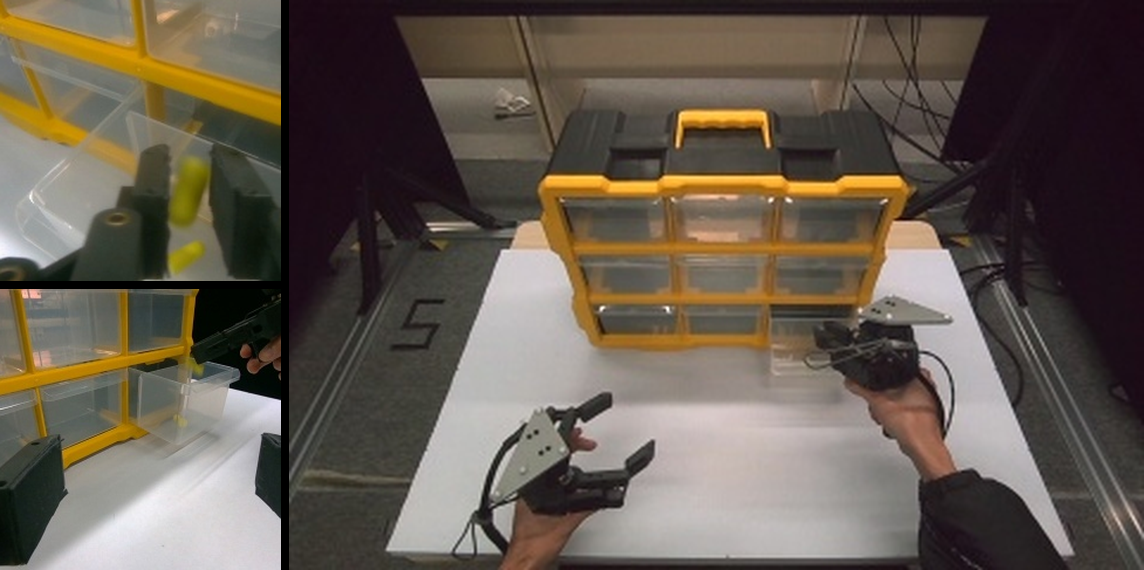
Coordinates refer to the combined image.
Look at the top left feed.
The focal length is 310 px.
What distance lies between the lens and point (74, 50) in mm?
192

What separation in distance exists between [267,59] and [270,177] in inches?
2.00

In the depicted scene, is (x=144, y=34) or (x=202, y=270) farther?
(x=202, y=270)

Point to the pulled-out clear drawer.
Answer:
(96, 198)

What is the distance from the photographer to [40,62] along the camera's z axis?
0.22 m

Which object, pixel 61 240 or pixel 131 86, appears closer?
pixel 131 86

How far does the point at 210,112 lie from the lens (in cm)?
17.6

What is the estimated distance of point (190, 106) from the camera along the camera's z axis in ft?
0.60

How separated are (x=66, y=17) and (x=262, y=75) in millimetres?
120

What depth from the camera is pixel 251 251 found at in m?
0.07

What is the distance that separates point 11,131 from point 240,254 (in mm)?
293

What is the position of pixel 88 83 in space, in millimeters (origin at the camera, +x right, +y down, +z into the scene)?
(-33, -36, 199)

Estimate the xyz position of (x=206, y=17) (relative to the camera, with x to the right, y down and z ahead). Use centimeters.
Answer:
(2.9, -5.4, 13.5)

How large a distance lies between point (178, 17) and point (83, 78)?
8.3cm

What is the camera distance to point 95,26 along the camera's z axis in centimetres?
17.8

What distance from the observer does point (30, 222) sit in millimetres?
243

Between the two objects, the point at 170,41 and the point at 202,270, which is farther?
the point at 202,270

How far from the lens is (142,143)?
17.5 centimetres
